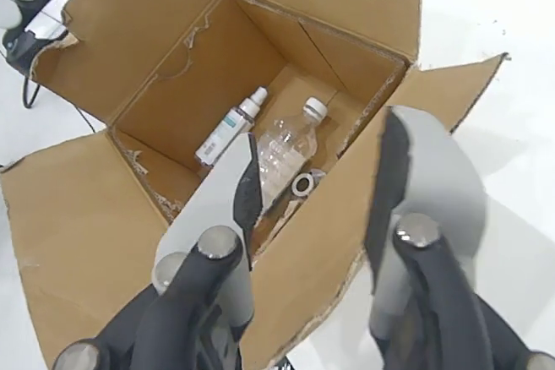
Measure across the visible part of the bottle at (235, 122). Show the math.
Physical size: about 13.6 cm
Edge pixels: (198, 160), (267, 92)
Size in the image = sqrt((267 - 198)^2 + (160 - 92)^2) = 97 px
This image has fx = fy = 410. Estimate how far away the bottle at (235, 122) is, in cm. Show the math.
Depth = focal length * physical size / size in the image = 410 * 13.6 / 97 = 57.5 cm
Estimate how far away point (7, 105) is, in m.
2.519
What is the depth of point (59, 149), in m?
0.461
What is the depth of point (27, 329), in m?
1.555
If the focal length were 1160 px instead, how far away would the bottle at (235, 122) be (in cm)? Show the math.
Depth = focal length * physical size / size in the image = 1160 * 13.6 / 97 = 162.6 cm
